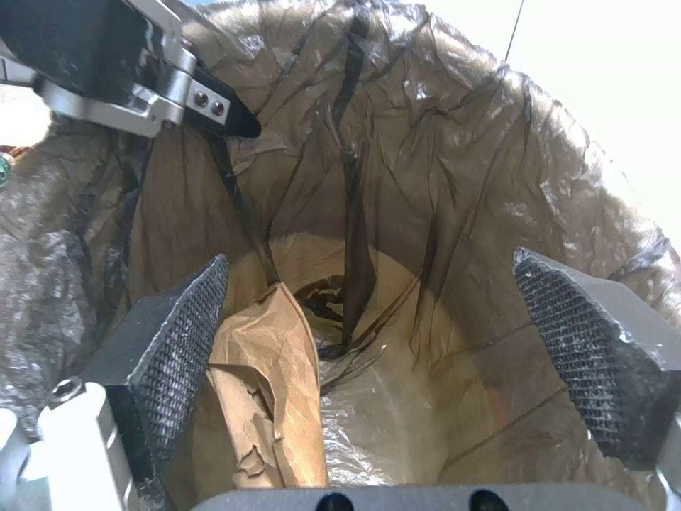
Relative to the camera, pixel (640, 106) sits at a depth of 75.7 centimeters.
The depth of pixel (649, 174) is 76.0 centimeters.
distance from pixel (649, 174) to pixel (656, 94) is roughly 12.5 centimeters
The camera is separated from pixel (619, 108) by 78.6 centimeters.
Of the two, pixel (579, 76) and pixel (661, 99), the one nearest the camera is pixel (661, 99).
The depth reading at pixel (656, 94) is 73.5 centimeters.
